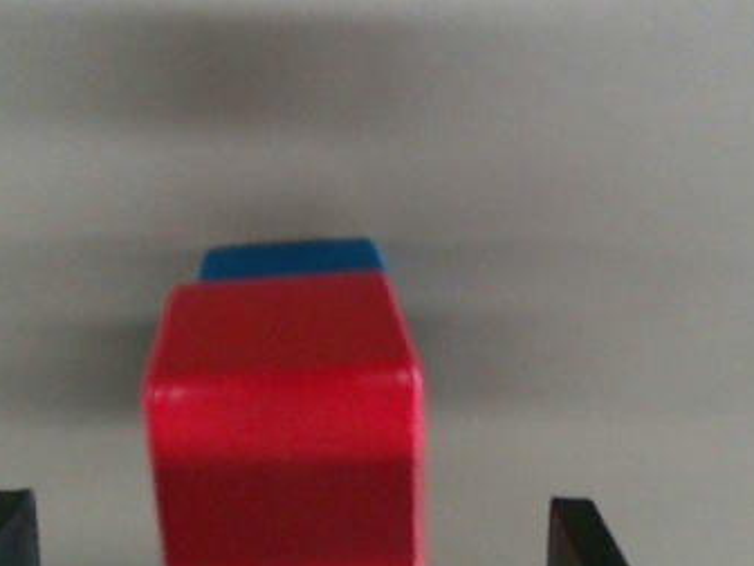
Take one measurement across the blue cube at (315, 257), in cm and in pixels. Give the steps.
Physical size ≈ 4.9 cm
Opposite edges: (202, 264), (379, 254)
Apparent size = sqrt((379 - 202)^2 + (264 - 254)^2) = 177 px
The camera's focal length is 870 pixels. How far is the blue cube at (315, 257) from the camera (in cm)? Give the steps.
Depth = focal length * physical size / apparent size = 870 * 4.9 / 177 = 24.1 cm
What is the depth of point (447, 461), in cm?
27.1
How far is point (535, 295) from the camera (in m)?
0.26
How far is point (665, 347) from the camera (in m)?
0.27
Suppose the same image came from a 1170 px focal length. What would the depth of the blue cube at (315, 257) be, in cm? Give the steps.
Depth = focal length * physical size / apparent size = 1170 * 4.9 / 177 = 32.4 cm
